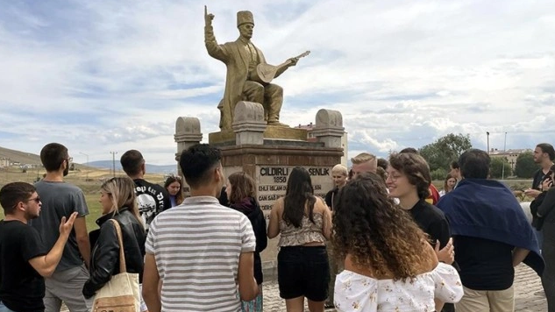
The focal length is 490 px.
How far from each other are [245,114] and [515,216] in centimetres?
573

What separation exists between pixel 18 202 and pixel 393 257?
2.58 metres

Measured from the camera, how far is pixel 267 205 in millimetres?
8758

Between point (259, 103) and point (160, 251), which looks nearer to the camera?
point (160, 251)

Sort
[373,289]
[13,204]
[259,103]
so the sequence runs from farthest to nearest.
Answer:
[259,103] → [13,204] → [373,289]

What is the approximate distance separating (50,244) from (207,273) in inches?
91.1

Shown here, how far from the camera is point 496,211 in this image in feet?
11.3

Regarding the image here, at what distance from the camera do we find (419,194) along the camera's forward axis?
128 inches

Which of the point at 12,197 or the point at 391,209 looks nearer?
the point at 391,209

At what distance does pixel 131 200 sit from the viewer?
373 cm

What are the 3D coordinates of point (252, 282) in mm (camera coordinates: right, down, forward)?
(-140, 696, 2659)

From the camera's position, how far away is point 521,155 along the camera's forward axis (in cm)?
7322

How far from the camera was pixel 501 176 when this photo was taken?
6632cm

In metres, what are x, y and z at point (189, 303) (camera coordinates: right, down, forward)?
(-0.46, 0.78, 2.55)

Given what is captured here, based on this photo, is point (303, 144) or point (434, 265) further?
point (303, 144)

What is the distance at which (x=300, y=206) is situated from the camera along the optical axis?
4.53 metres

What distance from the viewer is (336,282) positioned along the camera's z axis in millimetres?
2305

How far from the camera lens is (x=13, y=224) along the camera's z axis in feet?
10.7

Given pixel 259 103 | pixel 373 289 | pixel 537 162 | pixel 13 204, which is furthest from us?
pixel 259 103

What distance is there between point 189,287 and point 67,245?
84.7 inches

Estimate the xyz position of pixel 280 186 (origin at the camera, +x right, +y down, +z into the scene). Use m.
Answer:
(0.05, 0.55, 8.89)

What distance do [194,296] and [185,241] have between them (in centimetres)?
29

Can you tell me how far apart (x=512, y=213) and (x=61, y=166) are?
3679mm
